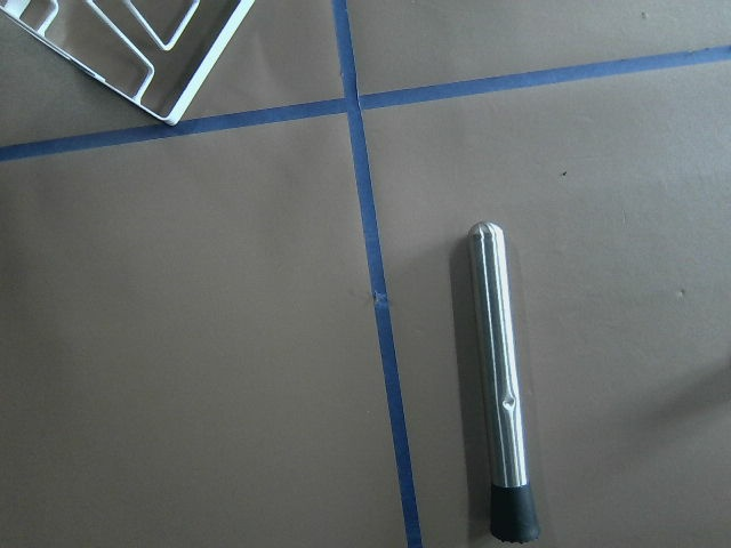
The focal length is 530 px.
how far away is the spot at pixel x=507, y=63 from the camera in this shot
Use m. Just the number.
0.362
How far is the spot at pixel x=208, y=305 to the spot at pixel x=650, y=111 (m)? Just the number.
0.331
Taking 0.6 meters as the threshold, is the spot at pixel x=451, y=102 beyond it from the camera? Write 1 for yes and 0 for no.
0
